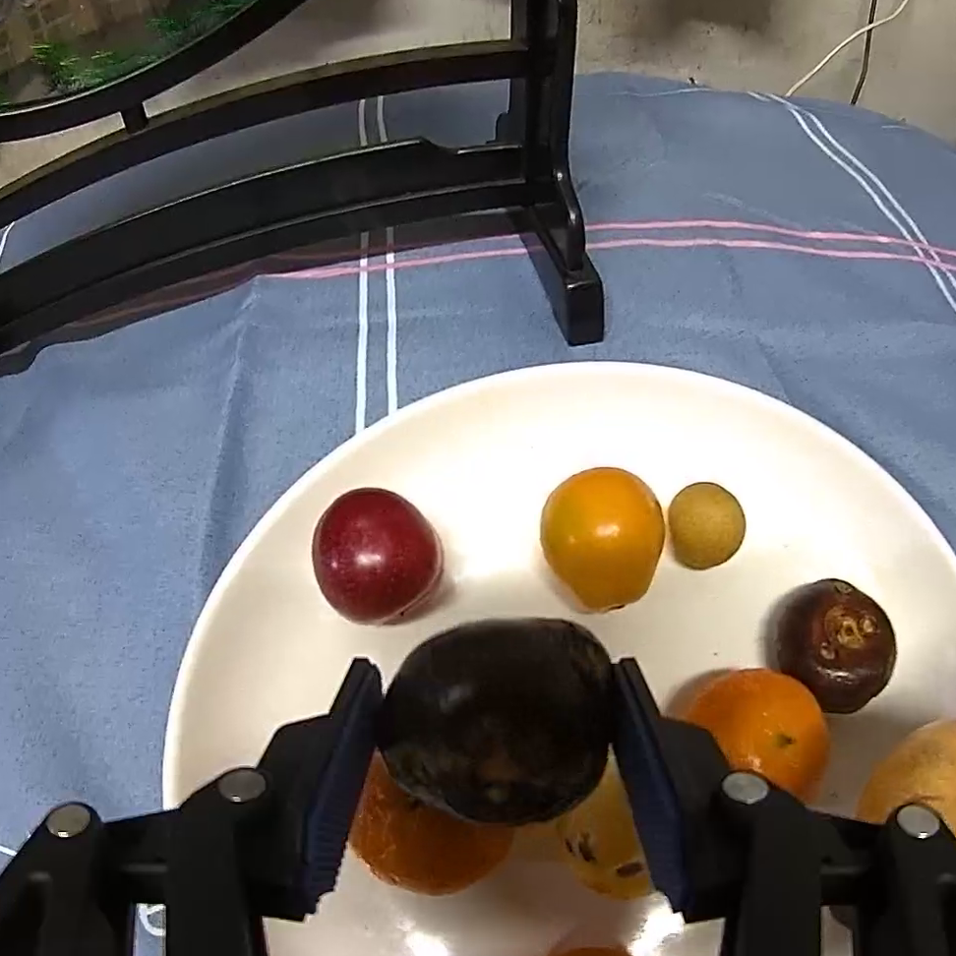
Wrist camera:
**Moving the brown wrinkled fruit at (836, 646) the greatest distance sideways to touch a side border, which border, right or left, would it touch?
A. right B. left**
B

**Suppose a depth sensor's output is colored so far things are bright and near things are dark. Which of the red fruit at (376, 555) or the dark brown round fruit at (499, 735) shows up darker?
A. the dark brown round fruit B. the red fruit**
A

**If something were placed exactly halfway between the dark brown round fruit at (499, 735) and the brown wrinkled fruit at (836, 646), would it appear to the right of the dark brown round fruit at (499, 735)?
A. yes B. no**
A

